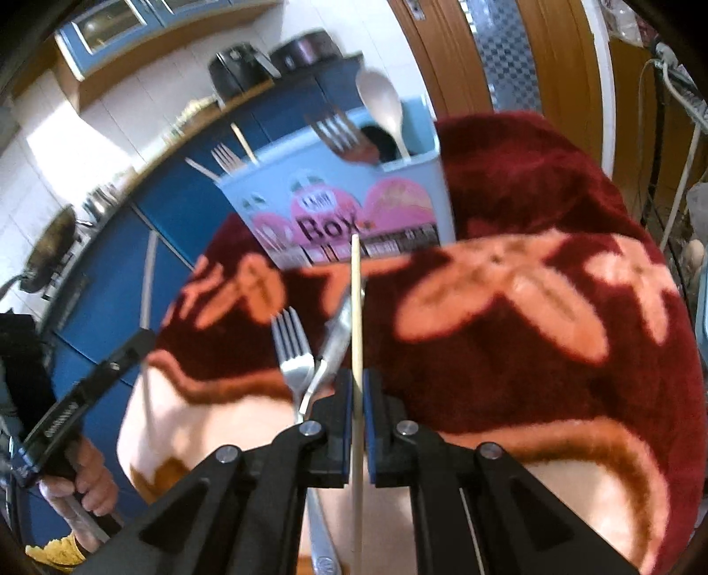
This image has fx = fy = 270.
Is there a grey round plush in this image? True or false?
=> false
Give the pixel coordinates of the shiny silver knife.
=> x=339, y=332
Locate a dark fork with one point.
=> x=341, y=135
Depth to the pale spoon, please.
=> 16.8 cm
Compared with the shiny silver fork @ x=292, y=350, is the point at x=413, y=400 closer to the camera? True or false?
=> true
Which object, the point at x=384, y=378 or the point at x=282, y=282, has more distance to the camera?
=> the point at x=282, y=282
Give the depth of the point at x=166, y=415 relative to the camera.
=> 21.9 cm
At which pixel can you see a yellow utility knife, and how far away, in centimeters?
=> not in view
